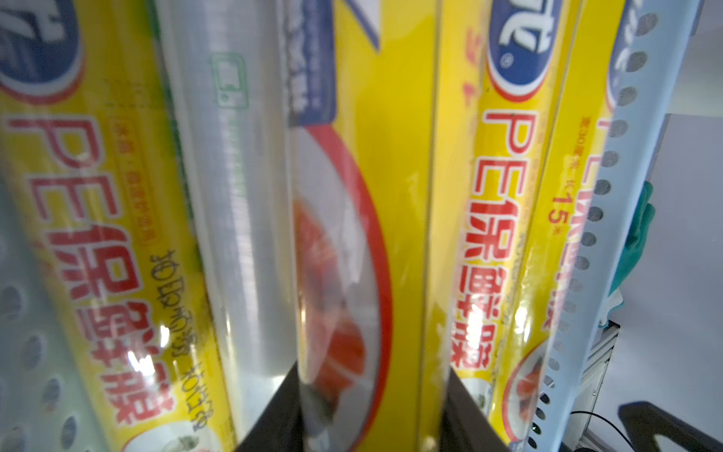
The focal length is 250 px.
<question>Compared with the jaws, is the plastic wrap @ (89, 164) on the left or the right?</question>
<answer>left</answer>
